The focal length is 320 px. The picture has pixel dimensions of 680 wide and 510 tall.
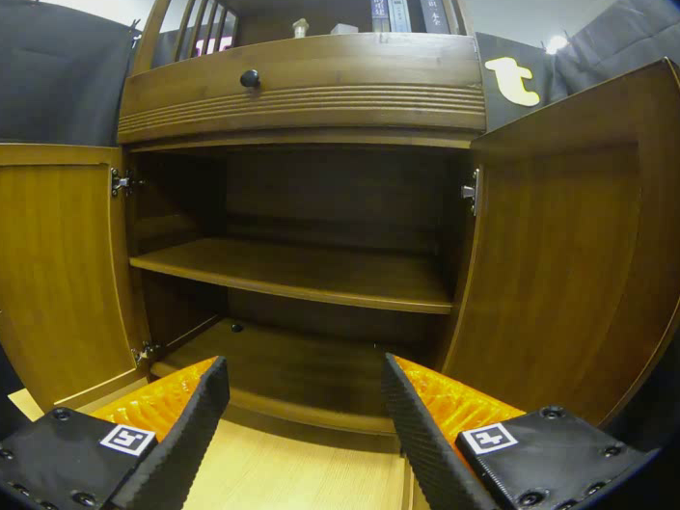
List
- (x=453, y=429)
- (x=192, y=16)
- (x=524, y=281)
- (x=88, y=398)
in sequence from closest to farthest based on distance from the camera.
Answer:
(x=453, y=429) < (x=524, y=281) < (x=88, y=398) < (x=192, y=16)

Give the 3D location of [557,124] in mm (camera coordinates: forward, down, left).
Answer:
(136, -83, -135)

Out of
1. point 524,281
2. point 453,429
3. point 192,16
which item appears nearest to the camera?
point 453,429

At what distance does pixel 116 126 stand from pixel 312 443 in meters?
1.261

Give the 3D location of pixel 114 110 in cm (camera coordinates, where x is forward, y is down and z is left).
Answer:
(78.0, -58.9, 81.3)

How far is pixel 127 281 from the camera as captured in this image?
18.40 inches

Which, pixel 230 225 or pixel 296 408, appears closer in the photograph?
pixel 296 408

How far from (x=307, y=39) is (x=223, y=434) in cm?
81.5

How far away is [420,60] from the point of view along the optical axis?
0.290 metres

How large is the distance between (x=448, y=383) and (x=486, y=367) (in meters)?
0.153

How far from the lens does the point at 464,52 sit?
0.277 metres

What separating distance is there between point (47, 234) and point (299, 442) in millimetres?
633

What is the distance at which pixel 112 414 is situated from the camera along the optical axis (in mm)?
76

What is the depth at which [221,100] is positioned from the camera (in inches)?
13.57

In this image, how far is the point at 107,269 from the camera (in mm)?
419

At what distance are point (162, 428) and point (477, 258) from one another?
0.309m

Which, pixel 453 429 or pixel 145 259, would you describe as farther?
pixel 145 259

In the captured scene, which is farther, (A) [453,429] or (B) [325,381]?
(B) [325,381]

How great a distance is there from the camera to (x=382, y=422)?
0.487 meters

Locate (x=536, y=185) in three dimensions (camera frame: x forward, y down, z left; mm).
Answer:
(178, -50, -138)

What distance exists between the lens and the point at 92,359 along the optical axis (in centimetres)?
38.8

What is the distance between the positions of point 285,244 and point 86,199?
429 millimetres

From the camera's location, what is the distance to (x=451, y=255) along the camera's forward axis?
1.455ft
